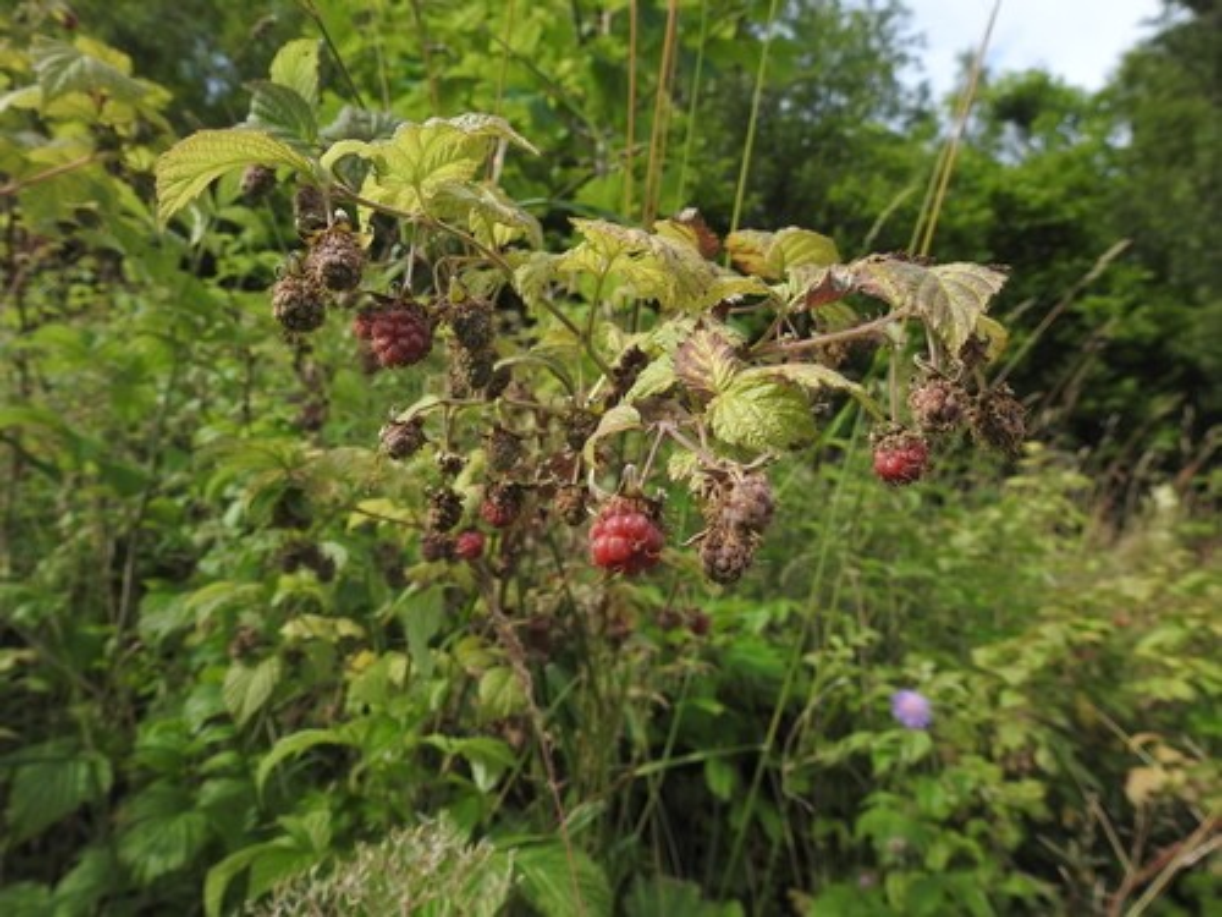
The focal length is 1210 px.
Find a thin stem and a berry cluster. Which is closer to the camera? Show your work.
Thin stem: at (832, 336), depth ≈ 30.6 cm
Berry cluster: at (734, 522), depth ≈ 25.3 cm
Comparison: 25.3 < 30.6
Answer: berry cluster
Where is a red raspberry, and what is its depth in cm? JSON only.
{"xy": [626, 536], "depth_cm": 27.0}
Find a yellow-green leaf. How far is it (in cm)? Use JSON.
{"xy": [216, 162], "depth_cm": 29.2}
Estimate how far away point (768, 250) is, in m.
0.338
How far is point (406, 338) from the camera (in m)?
0.299
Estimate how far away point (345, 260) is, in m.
0.283
